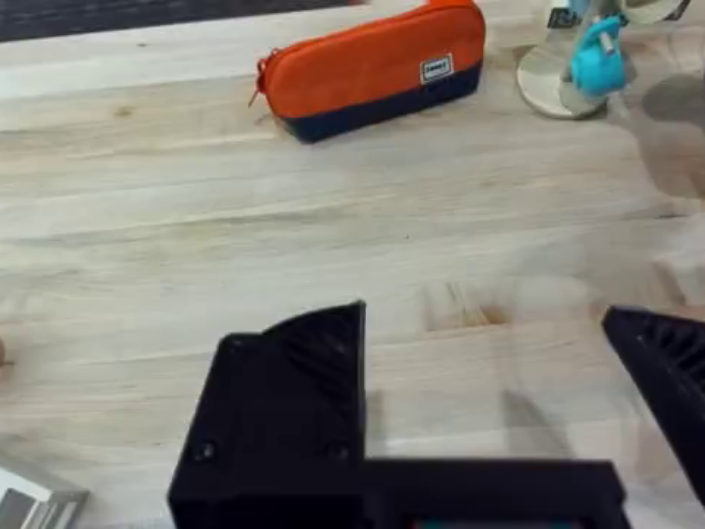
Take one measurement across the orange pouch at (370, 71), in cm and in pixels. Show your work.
Physical size ≈ 23.1 cm
Endpoints: (268, 104), (485, 36)
Apparent size = √((485 − 268)² + (104 − 36)²) = 227 px
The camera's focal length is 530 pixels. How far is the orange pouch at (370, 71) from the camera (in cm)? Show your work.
Depth = focal length × physical size / apparent size = 530 × 23.1 / 227 = 53.9 cm
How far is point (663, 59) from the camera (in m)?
0.592
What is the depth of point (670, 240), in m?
0.512
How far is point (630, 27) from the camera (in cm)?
61.1
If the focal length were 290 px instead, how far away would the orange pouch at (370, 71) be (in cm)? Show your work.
Depth = focal length × physical size / apparent size = 290 × 23.1 / 227 = 29.5 cm
